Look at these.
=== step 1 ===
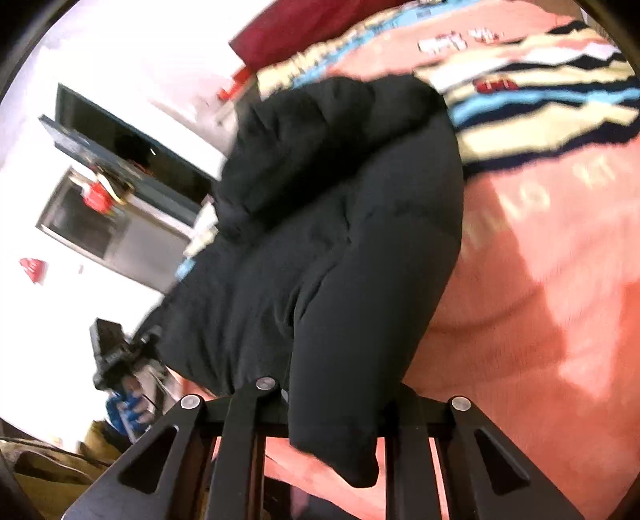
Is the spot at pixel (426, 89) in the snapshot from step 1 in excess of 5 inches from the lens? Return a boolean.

true

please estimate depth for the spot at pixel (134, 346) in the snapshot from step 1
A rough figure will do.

From where the picture was taken, the spot at pixel (134, 346) in the snapshot from step 1 is about 11 inches away.

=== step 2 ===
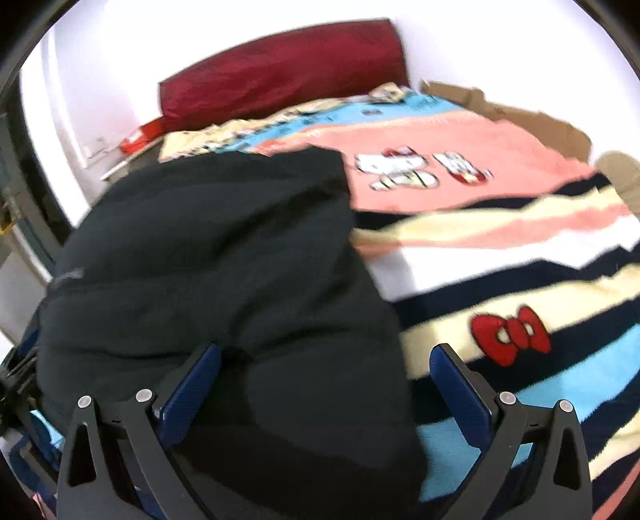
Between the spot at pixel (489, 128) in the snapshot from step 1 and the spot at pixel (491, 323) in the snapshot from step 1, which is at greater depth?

Of the spot at pixel (489, 128) in the snapshot from step 1 and the spot at pixel (491, 323) in the snapshot from step 1, the camera is farther from the spot at pixel (489, 128) in the snapshot from step 1.

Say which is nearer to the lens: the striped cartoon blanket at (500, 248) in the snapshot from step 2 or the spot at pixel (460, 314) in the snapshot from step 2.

Of the two, the striped cartoon blanket at (500, 248) in the snapshot from step 2 and the spot at pixel (460, 314) in the snapshot from step 2, the one nearest the camera is the spot at pixel (460, 314) in the snapshot from step 2.

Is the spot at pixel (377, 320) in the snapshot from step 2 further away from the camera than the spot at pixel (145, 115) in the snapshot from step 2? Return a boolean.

false

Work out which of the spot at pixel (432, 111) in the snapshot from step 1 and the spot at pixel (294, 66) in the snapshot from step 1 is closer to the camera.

Between the spot at pixel (432, 111) in the snapshot from step 1 and the spot at pixel (294, 66) in the snapshot from step 1, the lens is nearest to the spot at pixel (432, 111) in the snapshot from step 1.

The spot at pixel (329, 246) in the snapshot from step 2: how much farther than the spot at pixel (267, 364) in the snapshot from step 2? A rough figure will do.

From the camera, the spot at pixel (329, 246) in the snapshot from step 2 is more distant than the spot at pixel (267, 364) in the snapshot from step 2 by 1 inch.

